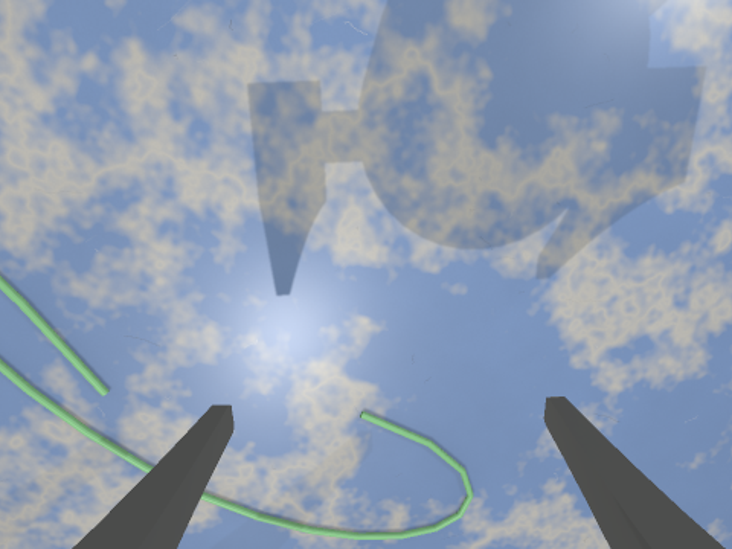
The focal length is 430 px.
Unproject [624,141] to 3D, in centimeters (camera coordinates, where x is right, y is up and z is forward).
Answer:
(10.6, 5.4, 16.7)

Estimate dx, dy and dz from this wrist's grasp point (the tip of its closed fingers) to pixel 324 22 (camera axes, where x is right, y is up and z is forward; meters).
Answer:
(-0.022, 0.134, 0.020)

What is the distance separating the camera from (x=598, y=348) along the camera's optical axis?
0.635ft

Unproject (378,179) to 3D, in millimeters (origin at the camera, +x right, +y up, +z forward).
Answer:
(6, 38, 171)

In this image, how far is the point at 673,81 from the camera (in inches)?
6.34

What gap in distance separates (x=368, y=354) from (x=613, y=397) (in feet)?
0.403

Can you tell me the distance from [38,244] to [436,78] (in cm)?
16.7

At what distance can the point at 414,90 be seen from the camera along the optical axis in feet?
0.530

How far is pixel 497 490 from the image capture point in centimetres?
21.6

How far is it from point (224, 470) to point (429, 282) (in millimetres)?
132

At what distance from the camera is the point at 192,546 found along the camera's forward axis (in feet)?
0.725

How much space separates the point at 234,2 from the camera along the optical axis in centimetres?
15.3

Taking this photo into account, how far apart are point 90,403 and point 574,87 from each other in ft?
0.794

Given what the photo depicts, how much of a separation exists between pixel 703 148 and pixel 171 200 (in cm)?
21.7

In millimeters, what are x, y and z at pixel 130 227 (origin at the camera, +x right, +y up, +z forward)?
(-92, 18, 175)

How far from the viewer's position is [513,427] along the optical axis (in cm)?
20.5

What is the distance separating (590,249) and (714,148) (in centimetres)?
6.4

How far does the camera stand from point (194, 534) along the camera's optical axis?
0.718ft

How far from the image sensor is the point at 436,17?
0.507ft
